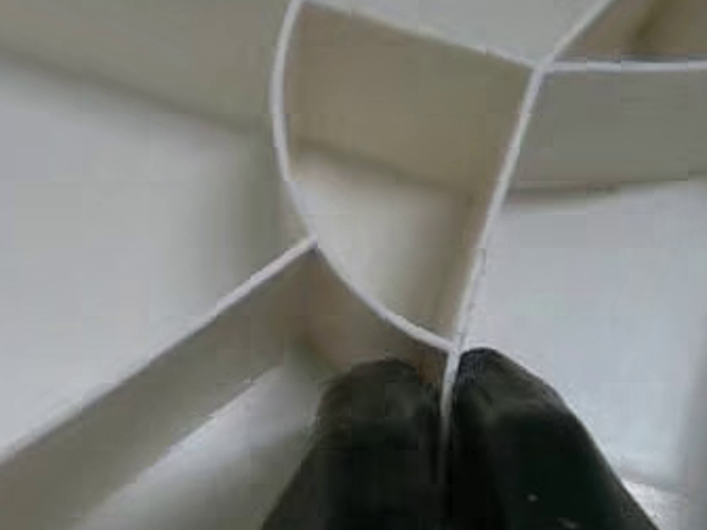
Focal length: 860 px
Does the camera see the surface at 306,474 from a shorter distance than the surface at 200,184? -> Yes
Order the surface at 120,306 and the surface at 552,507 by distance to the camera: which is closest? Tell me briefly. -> The surface at 552,507, by the look of it.
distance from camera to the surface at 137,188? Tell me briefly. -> Depth: 5.0 inches.
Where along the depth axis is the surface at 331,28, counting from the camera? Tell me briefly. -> Estimated at 4.6 inches.
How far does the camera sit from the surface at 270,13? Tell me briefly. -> I'd estimate 4.6 inches.
